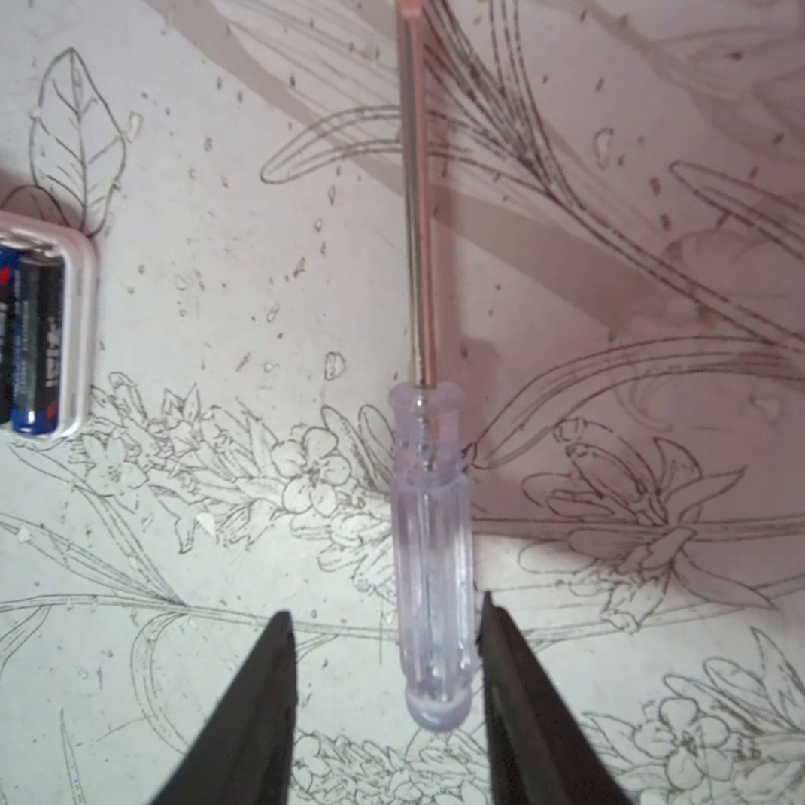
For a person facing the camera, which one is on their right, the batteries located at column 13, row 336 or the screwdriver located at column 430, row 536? the batteries
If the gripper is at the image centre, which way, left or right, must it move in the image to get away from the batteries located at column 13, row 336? right
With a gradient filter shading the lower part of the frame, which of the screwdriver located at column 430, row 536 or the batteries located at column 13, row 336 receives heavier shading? the screwdriver
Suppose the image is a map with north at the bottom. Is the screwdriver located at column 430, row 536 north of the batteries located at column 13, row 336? yes
